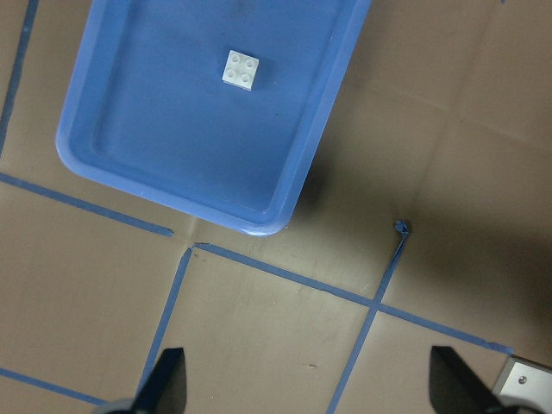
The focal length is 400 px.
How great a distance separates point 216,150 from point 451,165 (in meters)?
0.280

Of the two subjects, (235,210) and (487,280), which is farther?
(487,280)

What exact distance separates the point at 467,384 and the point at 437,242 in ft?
1.311

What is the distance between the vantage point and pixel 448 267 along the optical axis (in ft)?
1.633

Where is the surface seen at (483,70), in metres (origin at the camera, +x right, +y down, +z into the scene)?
(0.235, -0.157, 0.459)

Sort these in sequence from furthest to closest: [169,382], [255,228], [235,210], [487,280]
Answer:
[487,280]
[235,210]
[255,228]
[169,382]

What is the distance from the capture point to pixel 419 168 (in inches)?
18.76

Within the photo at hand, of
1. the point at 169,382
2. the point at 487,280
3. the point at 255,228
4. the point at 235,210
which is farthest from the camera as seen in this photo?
the point at 487,280

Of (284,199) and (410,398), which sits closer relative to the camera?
(284,199)

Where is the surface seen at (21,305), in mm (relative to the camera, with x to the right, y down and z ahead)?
(-326, 125, 500)

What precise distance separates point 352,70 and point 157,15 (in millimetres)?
227

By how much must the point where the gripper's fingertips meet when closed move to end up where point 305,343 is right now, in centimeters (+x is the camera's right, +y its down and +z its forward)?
(2.1, 11.8, 35.2)

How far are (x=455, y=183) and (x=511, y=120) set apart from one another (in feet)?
0.315

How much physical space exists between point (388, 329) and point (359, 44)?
35.0cm

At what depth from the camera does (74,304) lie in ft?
1.643

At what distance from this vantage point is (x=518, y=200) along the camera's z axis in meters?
0.484

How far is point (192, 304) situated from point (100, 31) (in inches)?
12.84

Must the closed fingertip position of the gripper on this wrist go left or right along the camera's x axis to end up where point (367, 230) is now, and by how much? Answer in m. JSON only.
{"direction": "right", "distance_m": 0.096}

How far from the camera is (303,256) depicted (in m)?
0.494

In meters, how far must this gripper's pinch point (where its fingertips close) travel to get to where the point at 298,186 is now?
0.310

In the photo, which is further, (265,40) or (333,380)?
(333,380)

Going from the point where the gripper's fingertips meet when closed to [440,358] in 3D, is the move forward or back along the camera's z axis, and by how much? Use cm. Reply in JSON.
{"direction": "back", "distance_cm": 2.4}

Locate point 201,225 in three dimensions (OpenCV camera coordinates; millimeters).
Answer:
(-96, 23, 487)

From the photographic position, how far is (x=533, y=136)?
472 millimetres

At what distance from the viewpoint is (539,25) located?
1.482ft

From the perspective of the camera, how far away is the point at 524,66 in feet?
1.506

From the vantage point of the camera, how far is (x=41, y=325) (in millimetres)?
505
